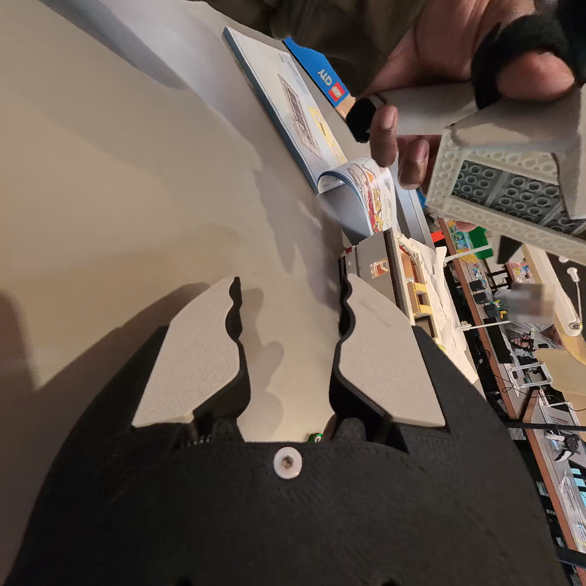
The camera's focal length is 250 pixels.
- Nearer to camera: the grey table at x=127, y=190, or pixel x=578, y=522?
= grey table at x=127, y=190
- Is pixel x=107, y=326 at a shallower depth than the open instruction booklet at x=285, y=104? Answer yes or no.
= Yes.
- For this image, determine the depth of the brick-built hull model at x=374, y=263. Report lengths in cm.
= 24.7
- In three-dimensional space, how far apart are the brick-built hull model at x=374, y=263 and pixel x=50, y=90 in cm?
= 25.7
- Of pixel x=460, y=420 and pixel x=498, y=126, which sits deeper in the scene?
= pixel x=498, y=126
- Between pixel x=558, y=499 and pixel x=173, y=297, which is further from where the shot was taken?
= pixel x=558, y=499
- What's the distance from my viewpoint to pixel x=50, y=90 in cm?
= 13.7
